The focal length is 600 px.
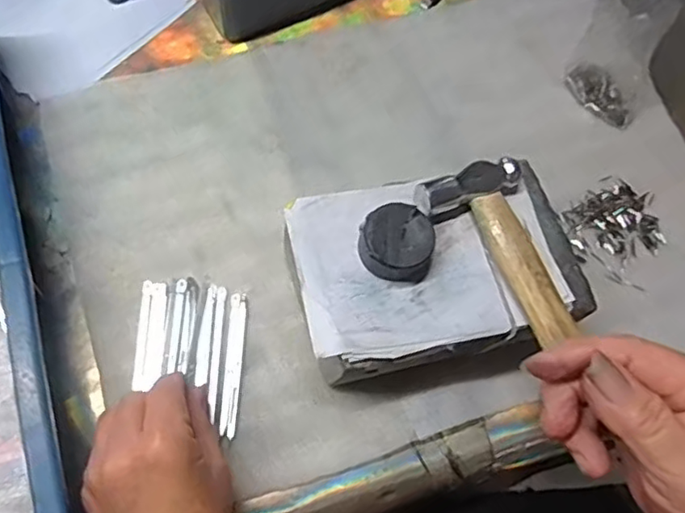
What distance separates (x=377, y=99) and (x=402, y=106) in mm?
19

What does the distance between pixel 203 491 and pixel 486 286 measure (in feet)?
0.62

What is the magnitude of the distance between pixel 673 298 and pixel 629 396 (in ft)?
0.69

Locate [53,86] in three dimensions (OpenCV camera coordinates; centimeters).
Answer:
(-21.0, -12.3, 42.1)

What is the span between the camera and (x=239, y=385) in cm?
36.5

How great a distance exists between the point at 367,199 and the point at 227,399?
147mm

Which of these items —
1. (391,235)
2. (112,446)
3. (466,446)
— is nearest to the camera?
(112,446)

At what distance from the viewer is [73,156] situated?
40.6 cm

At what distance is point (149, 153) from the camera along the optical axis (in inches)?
16.39

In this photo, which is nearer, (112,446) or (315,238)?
(112,446)

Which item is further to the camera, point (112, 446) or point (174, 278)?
point (174, 278)

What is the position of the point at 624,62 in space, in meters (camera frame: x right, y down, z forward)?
(0.190, -0.132, 0.454)

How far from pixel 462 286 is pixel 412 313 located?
0.03 m

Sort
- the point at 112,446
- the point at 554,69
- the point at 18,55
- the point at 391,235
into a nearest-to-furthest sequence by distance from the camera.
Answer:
the point at 112,446 → the point at 391,235 → the point at 18,55 → the point at 554,69

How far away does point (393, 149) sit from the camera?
1.446ft

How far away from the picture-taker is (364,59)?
0.47 meters

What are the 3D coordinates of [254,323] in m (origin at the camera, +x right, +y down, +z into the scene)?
(-0.058, 0.043, 0.383)

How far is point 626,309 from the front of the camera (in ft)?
1.40

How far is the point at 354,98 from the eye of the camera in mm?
457

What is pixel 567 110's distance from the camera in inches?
18.76

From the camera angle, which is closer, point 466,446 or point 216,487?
point 216,487

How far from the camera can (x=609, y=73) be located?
46.4 centimetres

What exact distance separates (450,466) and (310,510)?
3.51 inches
